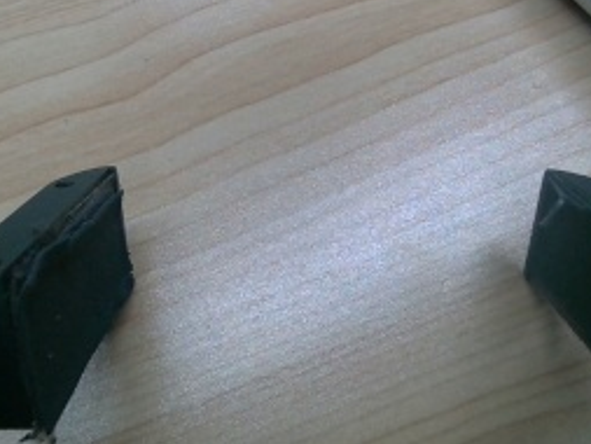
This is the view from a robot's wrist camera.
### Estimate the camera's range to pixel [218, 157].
Approximately 11.6 cm

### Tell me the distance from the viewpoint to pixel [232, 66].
Approximately 12.5 cm

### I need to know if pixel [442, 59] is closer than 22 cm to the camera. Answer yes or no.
Yes

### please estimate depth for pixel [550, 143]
Approximately 11.9 cm

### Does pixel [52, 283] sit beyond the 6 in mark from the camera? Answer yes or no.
No

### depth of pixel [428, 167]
Approximately 11.6 cm

